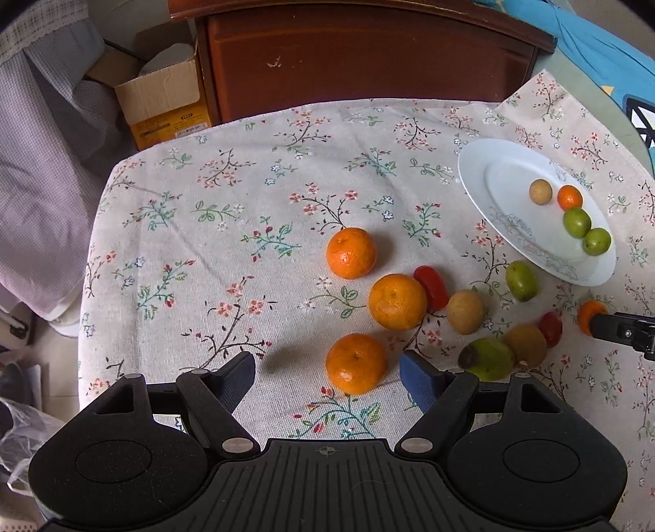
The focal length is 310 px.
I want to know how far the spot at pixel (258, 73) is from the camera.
approximately 26.0 centimetres
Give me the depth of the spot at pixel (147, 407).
approximately 7.1 centimetres
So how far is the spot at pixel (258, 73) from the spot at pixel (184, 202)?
approximately 16.0 centimetres
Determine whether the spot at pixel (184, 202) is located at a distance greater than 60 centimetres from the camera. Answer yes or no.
no
